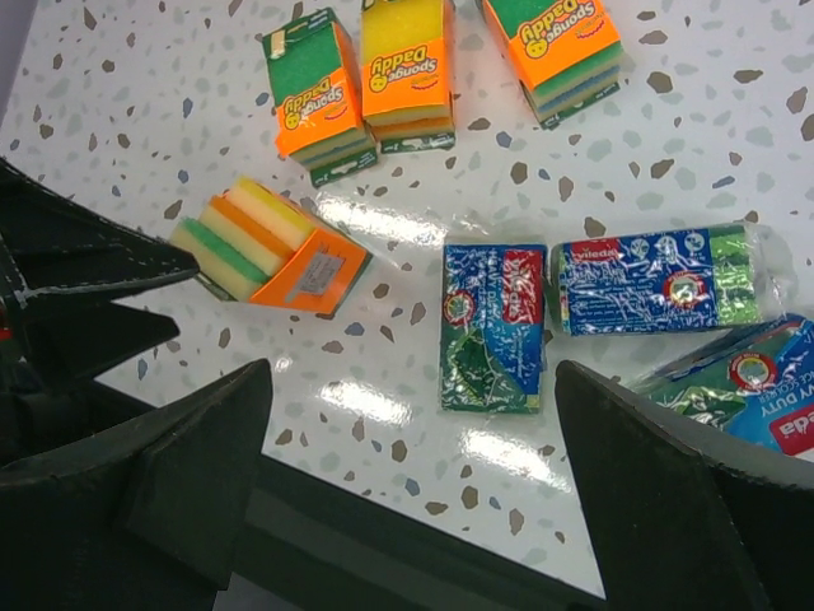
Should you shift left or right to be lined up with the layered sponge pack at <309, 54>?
For the layered sponge pack at <309, 54>, it's left.

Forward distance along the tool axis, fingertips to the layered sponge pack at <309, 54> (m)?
Around 0.363 m to go.

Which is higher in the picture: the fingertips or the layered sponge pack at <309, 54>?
In the picture, the layered sponge pack at <309, 54> appears higher than the fingertips.

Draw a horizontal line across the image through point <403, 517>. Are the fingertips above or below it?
In the image, the fingertips are above point <403, 517>.

